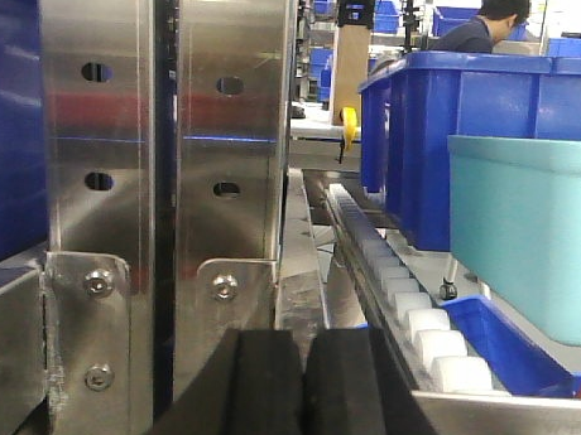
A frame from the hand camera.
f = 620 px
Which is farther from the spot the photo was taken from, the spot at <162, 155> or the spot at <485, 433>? The spot at <162, 155>
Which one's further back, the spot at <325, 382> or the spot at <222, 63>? The spot at <222, 63>
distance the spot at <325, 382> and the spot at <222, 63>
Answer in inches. Approximately 8 in
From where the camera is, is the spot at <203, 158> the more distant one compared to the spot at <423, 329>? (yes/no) No
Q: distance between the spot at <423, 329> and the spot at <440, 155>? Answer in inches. Approximately 9 in
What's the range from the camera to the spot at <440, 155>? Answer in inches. Approximately 21 in
